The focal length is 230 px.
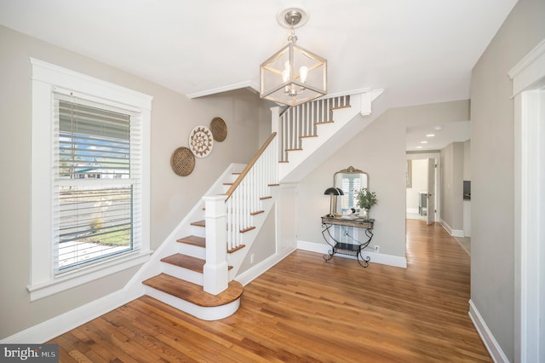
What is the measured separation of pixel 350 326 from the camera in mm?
2184

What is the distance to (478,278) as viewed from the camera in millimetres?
2186

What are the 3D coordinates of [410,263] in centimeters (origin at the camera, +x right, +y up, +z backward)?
(234, -139, -382)

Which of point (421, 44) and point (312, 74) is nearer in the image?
point (421, 44)

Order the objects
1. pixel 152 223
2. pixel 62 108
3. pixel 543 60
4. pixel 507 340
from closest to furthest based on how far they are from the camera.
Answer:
pixel 543 60 → pixel 507 340 → pixel 62 108 → pixel 152 223

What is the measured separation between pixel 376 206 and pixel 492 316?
2.13m

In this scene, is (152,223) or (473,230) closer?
(473,230)

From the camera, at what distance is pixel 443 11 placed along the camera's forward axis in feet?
5.02

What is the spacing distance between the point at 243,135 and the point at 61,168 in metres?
2.79

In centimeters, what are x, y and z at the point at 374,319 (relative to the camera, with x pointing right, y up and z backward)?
(104, -141, -229)

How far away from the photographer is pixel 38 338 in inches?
75.5

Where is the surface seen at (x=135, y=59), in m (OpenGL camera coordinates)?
(-1.36, 1.22, -2.25)

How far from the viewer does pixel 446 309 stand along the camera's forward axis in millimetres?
2479

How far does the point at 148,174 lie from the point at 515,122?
133 inches

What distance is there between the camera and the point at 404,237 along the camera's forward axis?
368cm

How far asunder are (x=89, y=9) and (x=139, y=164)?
4.97ft

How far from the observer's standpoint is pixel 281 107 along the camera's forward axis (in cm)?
382

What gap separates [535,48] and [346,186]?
9.73 feet

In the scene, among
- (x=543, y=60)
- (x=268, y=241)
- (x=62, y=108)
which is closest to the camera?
(x=543, y=60)

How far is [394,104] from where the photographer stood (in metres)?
3.53

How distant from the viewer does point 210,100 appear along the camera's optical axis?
359cm

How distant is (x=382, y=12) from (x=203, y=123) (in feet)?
8.78

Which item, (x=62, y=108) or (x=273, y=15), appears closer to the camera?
(x=273, y=15)
